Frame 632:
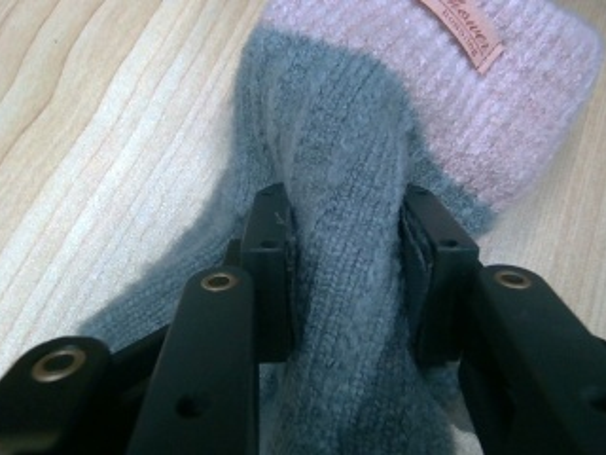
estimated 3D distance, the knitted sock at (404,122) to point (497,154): 2.7 cm
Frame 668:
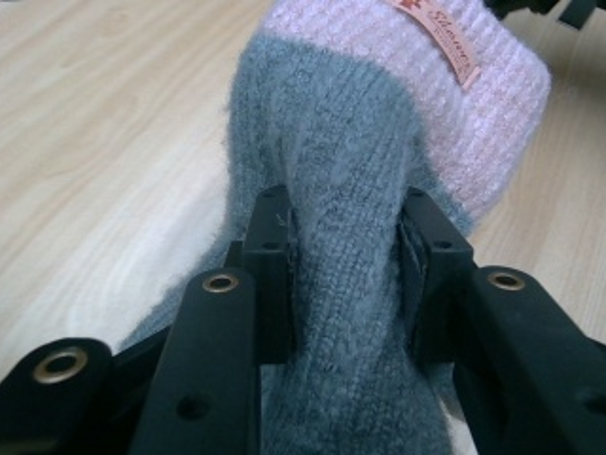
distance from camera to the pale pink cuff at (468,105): 12.2 cm
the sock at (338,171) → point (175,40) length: 27.2 cm
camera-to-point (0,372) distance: 19.4 cm
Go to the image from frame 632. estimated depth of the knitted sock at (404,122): 10.3 cm
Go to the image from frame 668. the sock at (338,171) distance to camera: 9.4 cm
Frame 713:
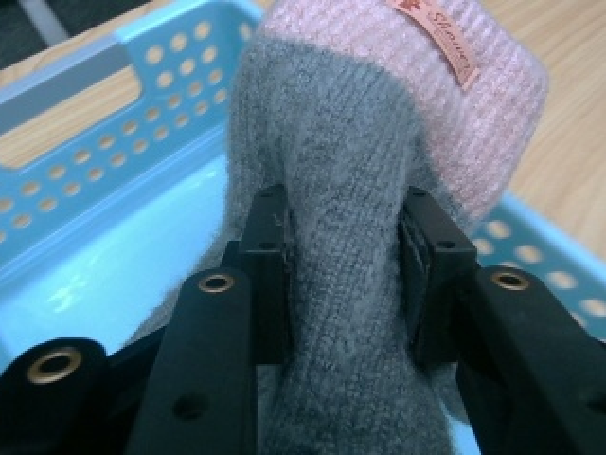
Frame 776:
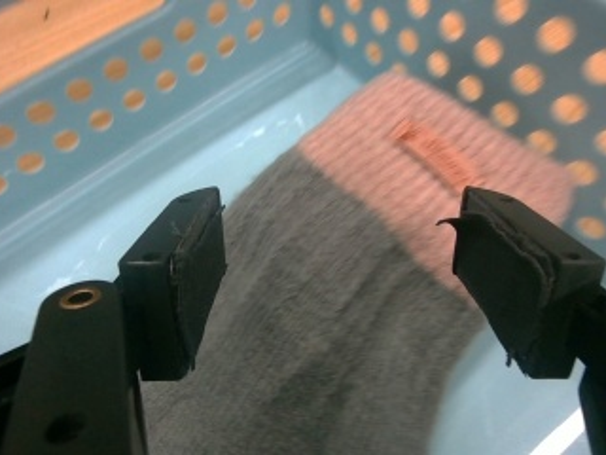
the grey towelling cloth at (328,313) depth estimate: 11.7 cm
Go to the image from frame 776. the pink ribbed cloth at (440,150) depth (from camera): 12.8 cm
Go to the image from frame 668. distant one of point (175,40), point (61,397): point (175,40)
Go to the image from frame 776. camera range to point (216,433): 11.7 cm
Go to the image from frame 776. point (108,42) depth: 14.2 cm
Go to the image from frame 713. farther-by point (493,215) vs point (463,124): 4.3 cm
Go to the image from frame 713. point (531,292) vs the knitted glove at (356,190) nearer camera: point (531,292)
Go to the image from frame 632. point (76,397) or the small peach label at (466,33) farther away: the small peach label at (466,33)
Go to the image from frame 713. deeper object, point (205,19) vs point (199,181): point (199,181)
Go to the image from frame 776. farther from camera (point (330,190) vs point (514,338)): point (330,190)
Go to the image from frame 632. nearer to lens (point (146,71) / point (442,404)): point (442,404)
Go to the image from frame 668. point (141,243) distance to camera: 22.9 cm
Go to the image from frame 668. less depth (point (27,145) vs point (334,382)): point (334,382)
